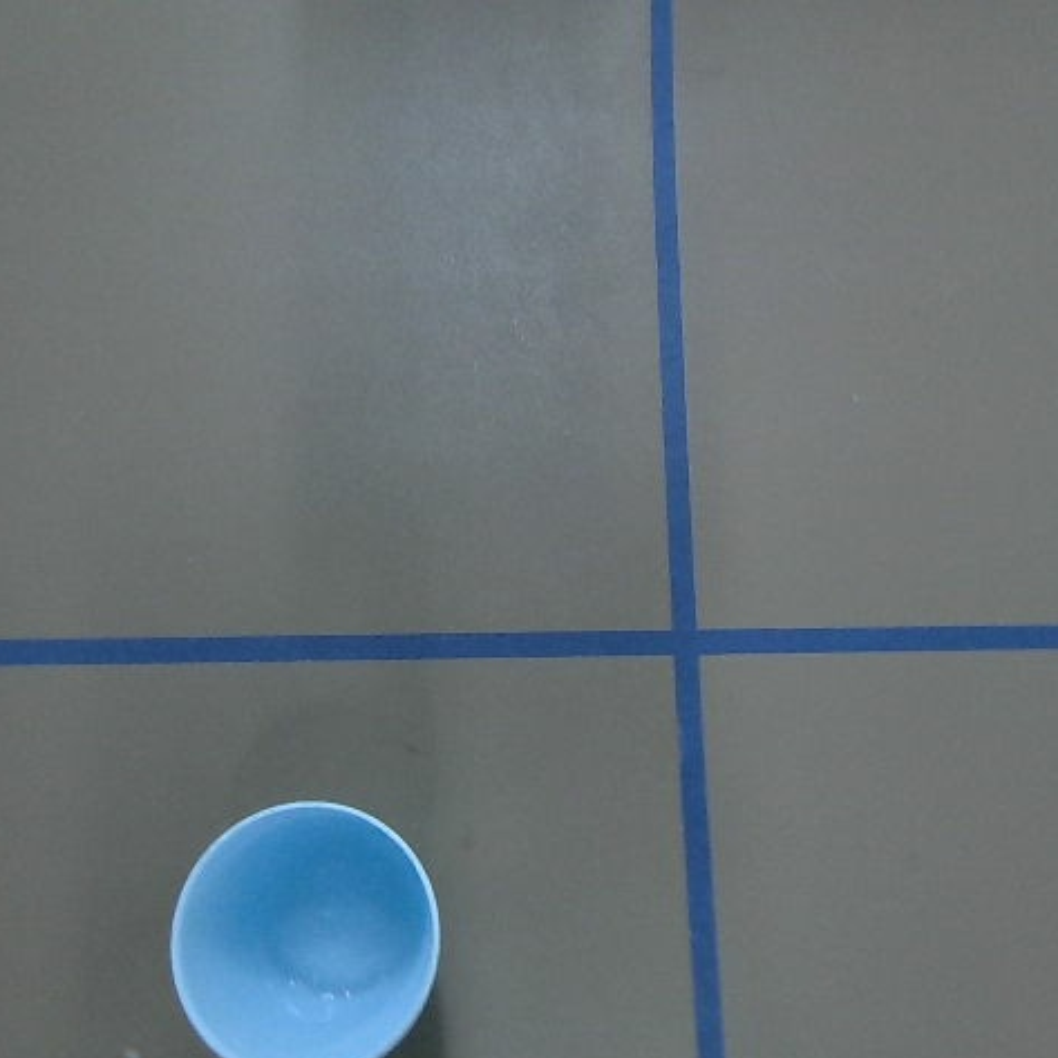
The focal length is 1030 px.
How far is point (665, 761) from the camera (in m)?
0.355
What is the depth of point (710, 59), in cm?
45.5
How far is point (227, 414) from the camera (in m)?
0.395
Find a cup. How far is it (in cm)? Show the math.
Pixel: (305, 922)
Opposite edges: (173, 937), (439, 937)
Size in pixels = 439 - 173 = 266 px
Physical size: about 8.1 cm
Distance = focal length * physical size / size in pixels = 1030 * 8.1 / 266 = 31.4 cm
